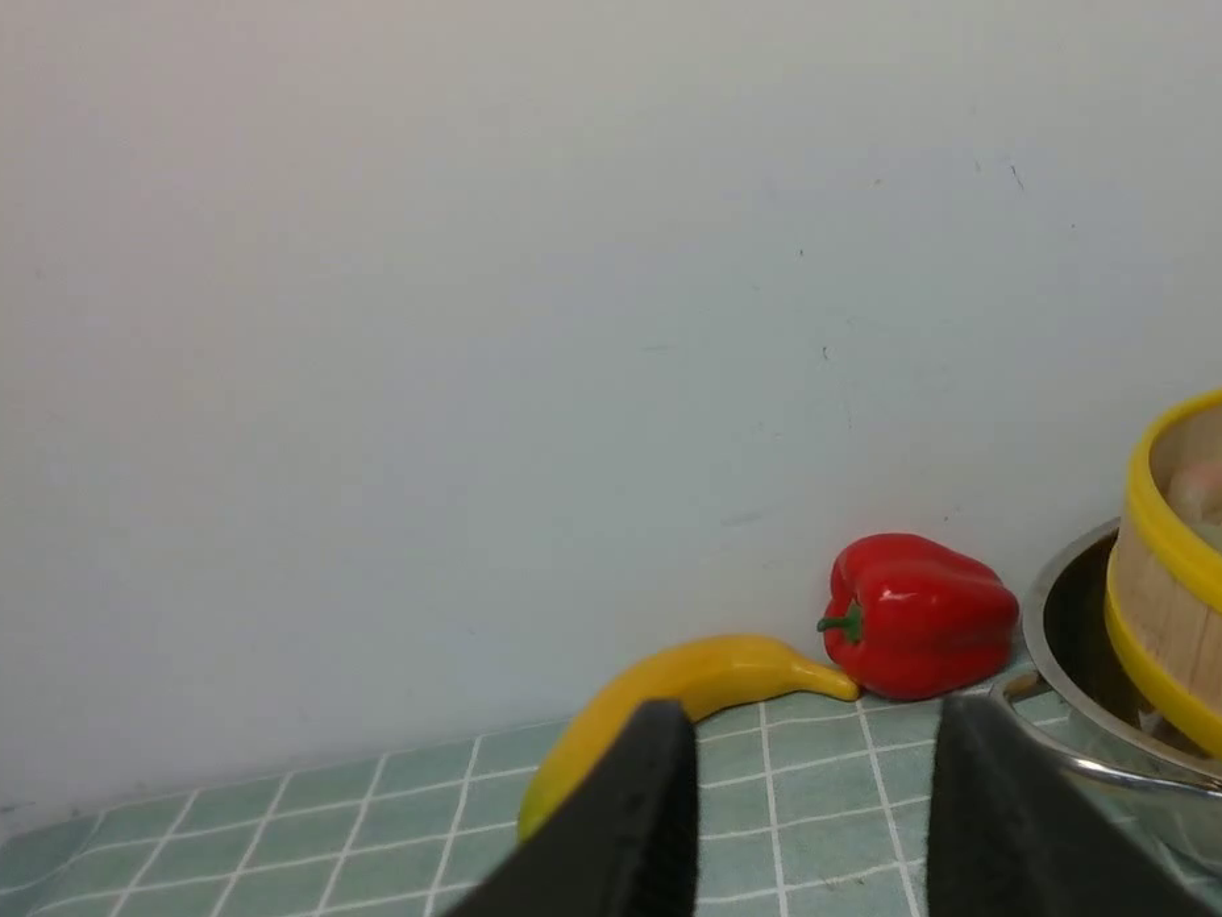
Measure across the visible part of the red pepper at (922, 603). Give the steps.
Physical size ≈ 7.9 cm
Edges: (898, 699), (938, 544)
Apparent size = sqrt((938 - 898)^2 + (699 - 544)^2) = 160 px
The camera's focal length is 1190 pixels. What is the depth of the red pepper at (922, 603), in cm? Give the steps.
Distance from the camera = focal length * physical size / apparent size = 1190 * 7.9 / 160 = 58.8 cm
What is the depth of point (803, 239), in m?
0.56
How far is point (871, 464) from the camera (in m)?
0.61
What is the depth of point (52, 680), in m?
0.63
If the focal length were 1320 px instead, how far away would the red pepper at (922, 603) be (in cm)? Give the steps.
Distance from the camera = focal length * physical size / apparent size = 1320 * 7.9 / 160 = 65.2 cm
